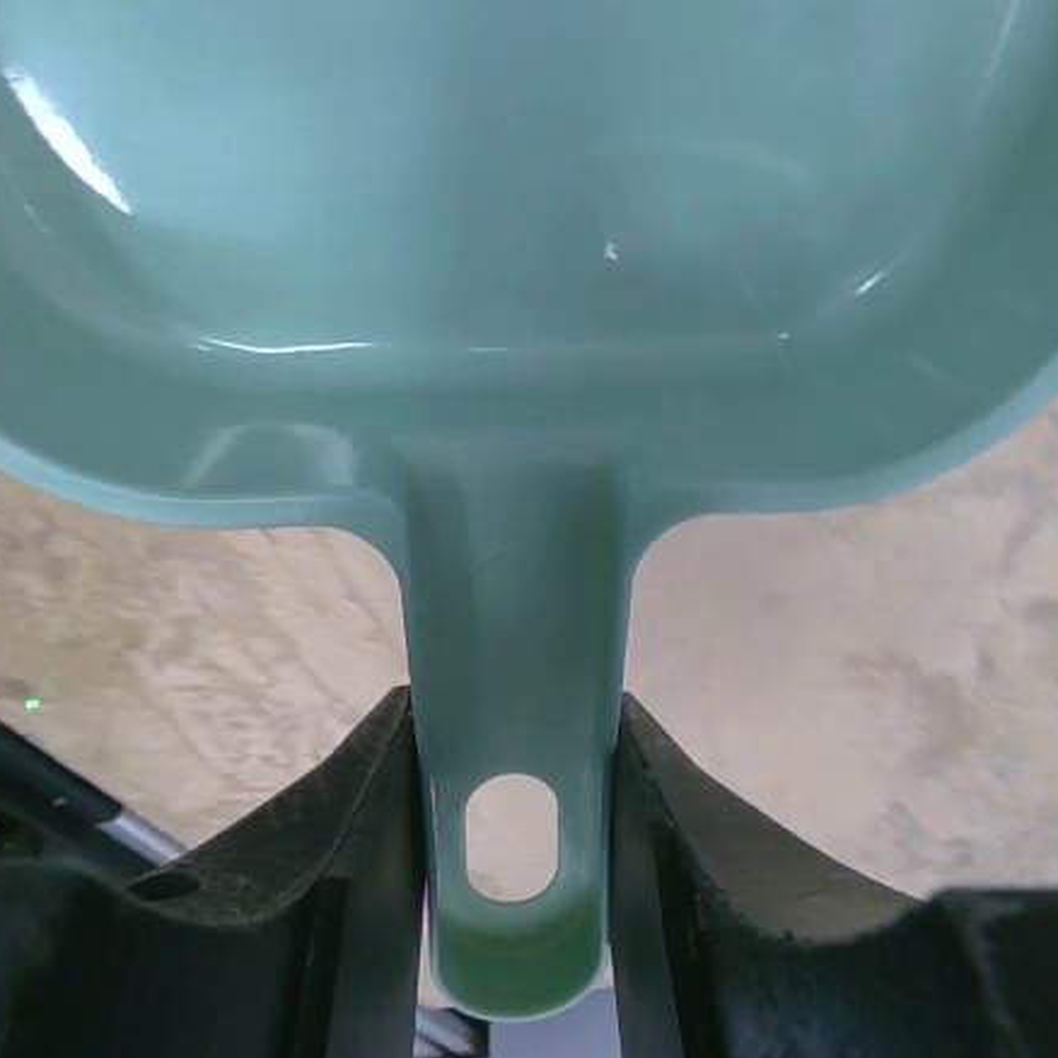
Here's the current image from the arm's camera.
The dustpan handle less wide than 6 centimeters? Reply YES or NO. YES
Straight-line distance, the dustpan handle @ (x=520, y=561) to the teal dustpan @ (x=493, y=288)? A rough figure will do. 4 centimeters
